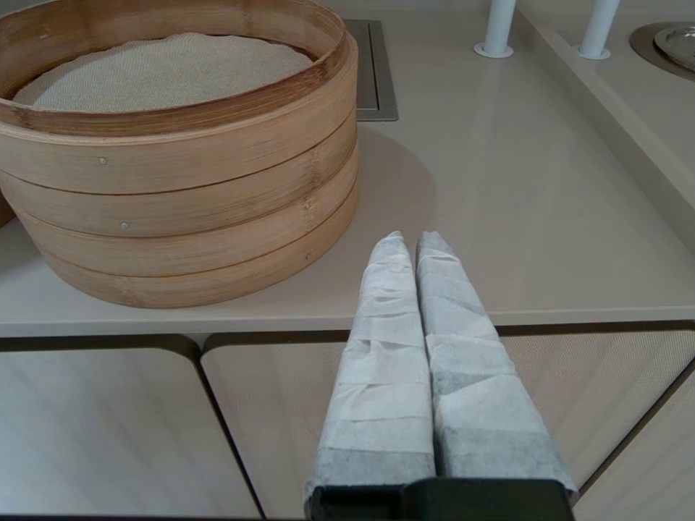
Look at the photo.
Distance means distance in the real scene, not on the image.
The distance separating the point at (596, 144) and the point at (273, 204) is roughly 36.1 centimetres.
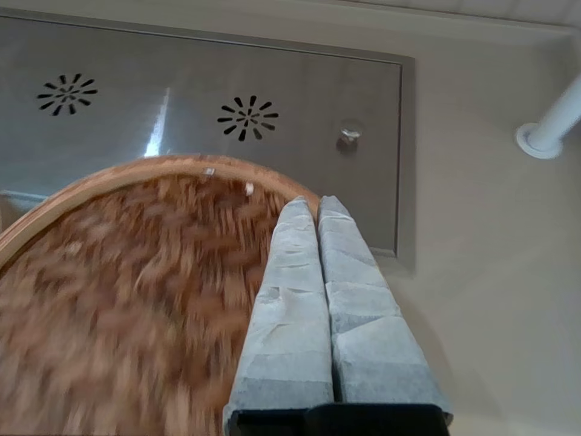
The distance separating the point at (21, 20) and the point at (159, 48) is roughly 25.1 centimetres.
